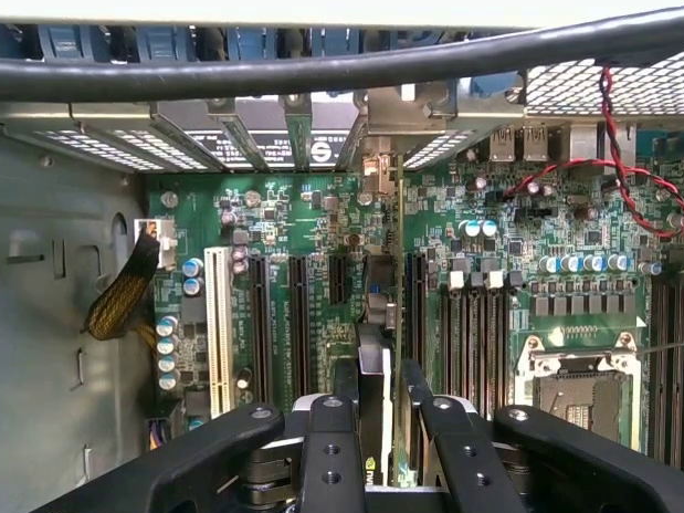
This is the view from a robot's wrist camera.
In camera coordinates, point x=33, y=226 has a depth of 0.140 metres.
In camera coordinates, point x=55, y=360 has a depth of 0.152 metres.
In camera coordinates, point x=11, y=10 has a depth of 0.070 metres.
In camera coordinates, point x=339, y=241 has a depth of 0.230 metres.
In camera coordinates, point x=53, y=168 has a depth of 0.151 metres.
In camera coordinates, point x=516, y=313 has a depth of 0.239 metres.
